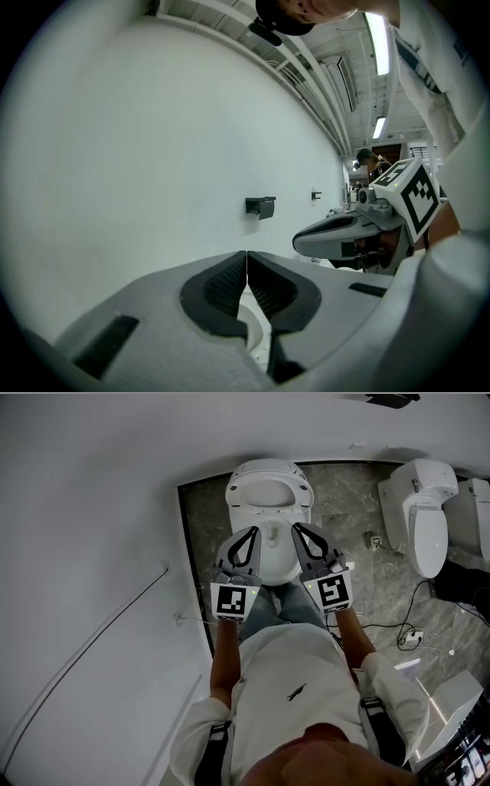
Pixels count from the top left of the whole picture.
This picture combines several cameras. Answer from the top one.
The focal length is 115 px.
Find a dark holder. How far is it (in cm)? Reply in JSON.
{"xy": [260, 205], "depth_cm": 64.3}
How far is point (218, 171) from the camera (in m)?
0.599
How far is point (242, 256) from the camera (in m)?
0.093
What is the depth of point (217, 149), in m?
0.593
